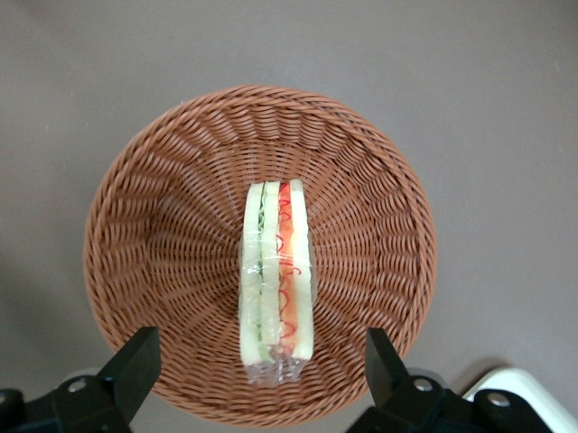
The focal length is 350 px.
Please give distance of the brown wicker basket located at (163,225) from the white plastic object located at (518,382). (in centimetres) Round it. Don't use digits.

forty centimetres

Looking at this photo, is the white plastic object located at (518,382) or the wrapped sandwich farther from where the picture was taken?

the white plastic object

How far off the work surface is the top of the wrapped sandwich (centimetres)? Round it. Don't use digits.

thirteen centimetres

